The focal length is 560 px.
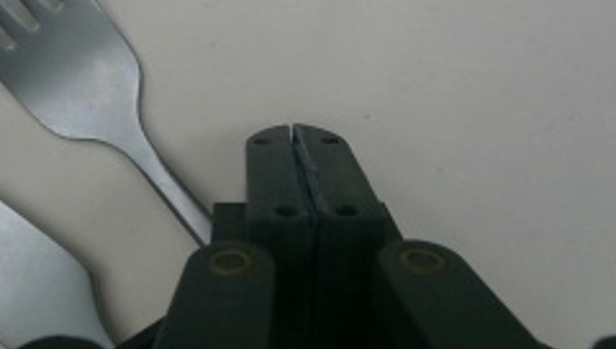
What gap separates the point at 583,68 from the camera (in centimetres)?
12.4

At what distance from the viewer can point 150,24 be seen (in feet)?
0.350

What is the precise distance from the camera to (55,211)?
104 mm

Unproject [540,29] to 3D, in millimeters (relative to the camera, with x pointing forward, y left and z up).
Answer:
(122, -49, 31)

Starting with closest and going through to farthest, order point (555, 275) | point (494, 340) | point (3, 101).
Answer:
1. point (494, 340)
2. point (3, 101)
3. point (555, 275)

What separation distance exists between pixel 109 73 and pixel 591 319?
0.369 ft

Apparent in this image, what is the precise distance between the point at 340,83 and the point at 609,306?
0.244 feet

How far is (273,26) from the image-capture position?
0.112 meters

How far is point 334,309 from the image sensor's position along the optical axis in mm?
80

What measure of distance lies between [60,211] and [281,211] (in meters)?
0.051

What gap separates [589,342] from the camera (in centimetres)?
12.7

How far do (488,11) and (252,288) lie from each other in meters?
0.085

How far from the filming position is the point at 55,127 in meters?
0.104

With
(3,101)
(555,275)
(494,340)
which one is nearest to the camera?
(494,340)

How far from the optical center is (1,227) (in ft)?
0.335

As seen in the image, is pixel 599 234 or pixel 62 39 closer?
pixel 62 39

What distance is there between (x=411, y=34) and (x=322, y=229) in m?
0.058

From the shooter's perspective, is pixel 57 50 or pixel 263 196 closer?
pixel 263 196

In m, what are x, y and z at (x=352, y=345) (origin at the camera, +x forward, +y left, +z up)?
(0.082, -0.006, -0.024)

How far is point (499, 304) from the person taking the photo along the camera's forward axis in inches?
2.63

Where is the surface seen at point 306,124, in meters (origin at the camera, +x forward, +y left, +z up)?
(0.114, 0.001, 0.010)

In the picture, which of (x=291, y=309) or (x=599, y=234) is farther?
(x=599, y=234)
